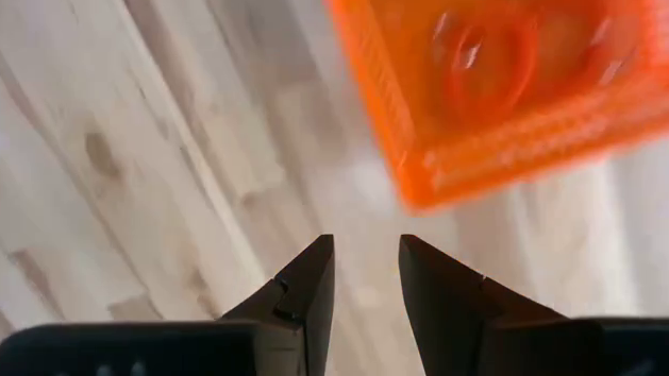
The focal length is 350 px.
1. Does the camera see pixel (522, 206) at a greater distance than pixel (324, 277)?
Yes
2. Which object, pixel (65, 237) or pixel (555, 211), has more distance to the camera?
Pixel (65, 237)
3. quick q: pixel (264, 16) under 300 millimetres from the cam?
Yes
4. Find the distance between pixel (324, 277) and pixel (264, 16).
163 millimetres
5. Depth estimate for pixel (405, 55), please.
184 millimetres
